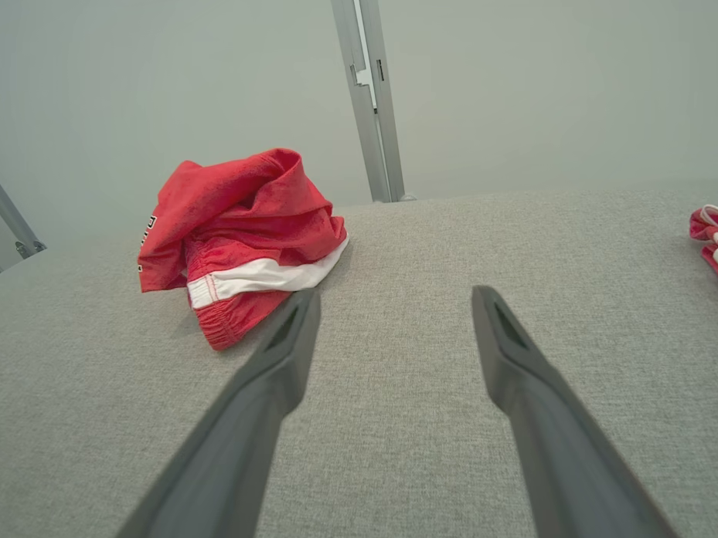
Is pixel <364, 35> nearer than 200 cm to the camera or not?
A) Yes
B) No

A

Given pixel <162, 53> and pixel <703, 290>, return the one closer to the camera.
A) pixel <162, 53>
B) pixel <703, 290>

B

From where the camera sits, does pixel <471, 96> lie nearer than pixel <395, 225>?
A) No
B) Yes

A

which of pixel <489, 23> and pixel <351, 124> does the camera see from farther away
A) pixel <489, 23>
B) pixel <351, 124>

B

need distance pixel <351, 124> to pixel <162, 53>
A) 39.2 cm
B) 60.3 cm
C) 25.5 cm

A

Estimate how far pixel <471, 96> lies from pixel <395, 225> in the physical scene.
A) 11.4 cm
B) 41.7 cm
C) 21.8 cm

B

